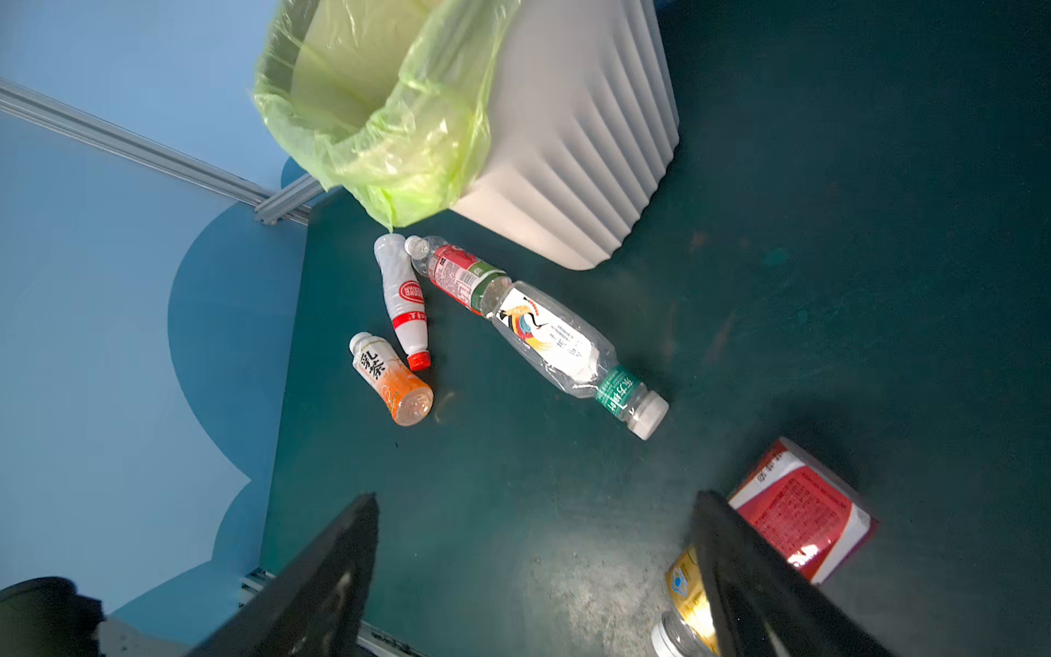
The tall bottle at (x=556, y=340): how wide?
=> 2.6 inches, roughly.
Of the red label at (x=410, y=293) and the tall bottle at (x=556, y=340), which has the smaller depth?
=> That's the tall bottle.
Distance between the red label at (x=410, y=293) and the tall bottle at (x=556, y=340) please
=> Around 10.7 inches, point to point.
